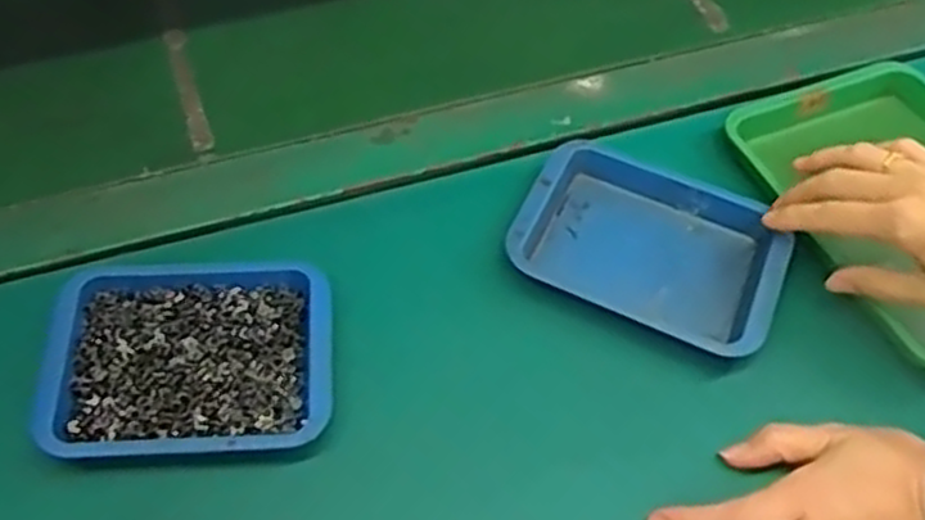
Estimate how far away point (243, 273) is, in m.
0.507
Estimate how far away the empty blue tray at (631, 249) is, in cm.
57.1
